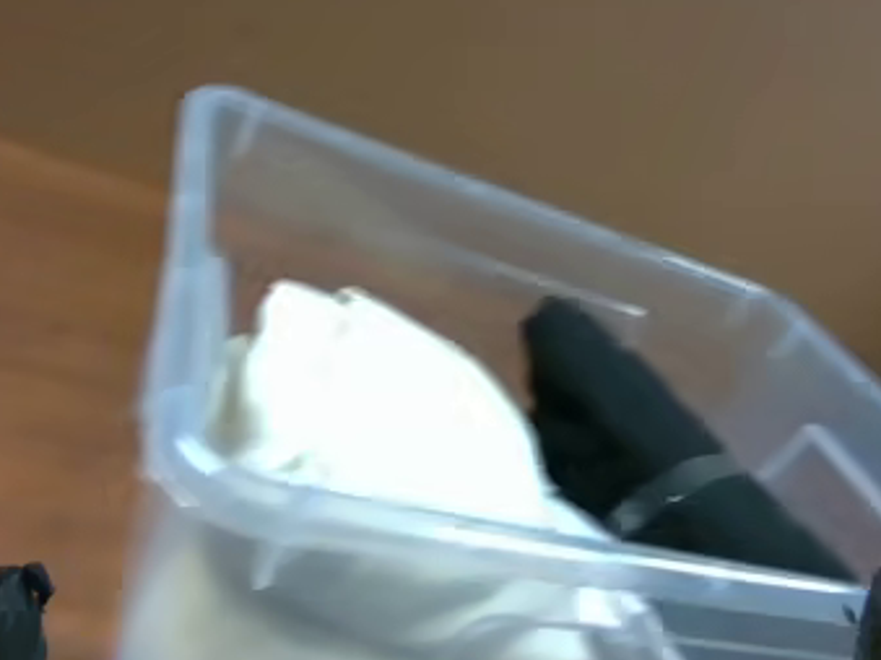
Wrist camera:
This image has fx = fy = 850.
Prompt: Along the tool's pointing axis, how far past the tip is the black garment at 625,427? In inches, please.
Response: Roughly 10.2 in ahead of the tips.

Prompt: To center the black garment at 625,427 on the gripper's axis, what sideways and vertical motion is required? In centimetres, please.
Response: Move 7.8 cm to the right and 14.9 cm down.

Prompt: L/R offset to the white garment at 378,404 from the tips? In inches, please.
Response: Estimate: 1.2 in to the left.

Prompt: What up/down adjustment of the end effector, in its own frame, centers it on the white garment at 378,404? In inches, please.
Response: The up/down move of the end effector in its own frame that lines it up with the white garment at 378,404 is 4.0 in down.

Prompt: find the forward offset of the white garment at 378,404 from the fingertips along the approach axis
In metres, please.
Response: Roughly 0.203 m.

